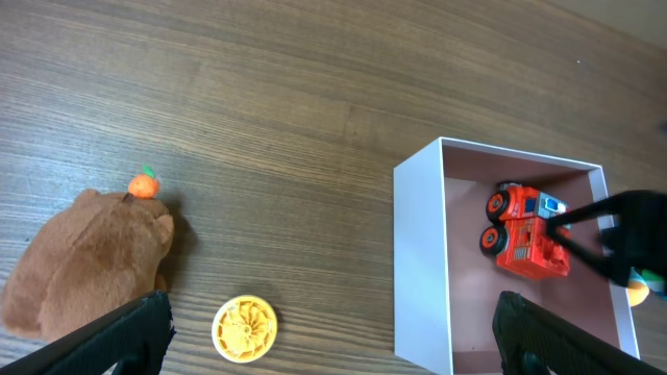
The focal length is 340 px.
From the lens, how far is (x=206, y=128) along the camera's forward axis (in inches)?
12.96

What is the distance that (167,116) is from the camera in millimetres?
322

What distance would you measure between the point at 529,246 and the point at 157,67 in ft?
1.345

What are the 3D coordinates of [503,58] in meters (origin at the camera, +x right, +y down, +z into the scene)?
(0.238, -0.183, 0.473)

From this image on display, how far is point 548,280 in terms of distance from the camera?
380 millimetres

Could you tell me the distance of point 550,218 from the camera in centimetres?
30.1

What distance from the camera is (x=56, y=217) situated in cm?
21.9

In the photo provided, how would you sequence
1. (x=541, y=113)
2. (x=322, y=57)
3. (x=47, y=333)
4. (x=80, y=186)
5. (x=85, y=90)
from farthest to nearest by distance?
(x=541, y=113) → (x=322, y=57) → (x=85, y=90) → (x=80, y=186) → (x=47, y=333)

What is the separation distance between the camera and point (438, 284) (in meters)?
0.270

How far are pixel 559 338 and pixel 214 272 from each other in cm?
27.8

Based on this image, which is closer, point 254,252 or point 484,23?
point 254,252

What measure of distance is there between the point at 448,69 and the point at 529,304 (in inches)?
16.31

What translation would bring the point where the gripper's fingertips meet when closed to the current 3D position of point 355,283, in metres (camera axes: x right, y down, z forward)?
(0.021, 0.059, 0.235)

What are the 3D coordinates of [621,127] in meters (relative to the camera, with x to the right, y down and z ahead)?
(0.434, -0.092, 0.507)

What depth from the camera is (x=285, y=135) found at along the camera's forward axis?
0.350m

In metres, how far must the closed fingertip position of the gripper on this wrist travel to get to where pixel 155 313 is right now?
0.047

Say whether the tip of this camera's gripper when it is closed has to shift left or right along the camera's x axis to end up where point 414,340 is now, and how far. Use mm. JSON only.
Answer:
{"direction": "right", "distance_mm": 70}

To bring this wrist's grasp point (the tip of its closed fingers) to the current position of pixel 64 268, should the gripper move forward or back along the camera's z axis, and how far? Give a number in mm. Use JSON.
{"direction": "forward", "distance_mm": 102}

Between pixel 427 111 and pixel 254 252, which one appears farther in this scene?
pixel 427 111

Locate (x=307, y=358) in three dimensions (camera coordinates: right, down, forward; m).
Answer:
(-0.024, 0.152, 0.300)

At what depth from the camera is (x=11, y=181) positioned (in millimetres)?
273

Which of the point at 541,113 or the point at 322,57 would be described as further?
the point at 541,113

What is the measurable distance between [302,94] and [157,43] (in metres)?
0.153

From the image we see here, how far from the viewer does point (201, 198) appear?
12.24 inches

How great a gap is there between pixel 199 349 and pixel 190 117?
0.691ft

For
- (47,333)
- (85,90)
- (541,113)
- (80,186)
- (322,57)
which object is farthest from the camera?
(541,113)

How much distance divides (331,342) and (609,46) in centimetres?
63.7
